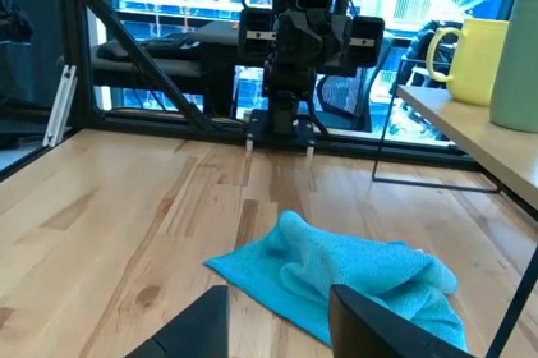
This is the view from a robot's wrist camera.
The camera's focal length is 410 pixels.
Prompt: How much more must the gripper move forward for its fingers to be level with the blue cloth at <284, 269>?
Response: 249 mm along the approach axis.

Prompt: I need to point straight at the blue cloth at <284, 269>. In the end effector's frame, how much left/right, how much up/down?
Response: The gripper should go 25 mm to the right and 111 mm down.

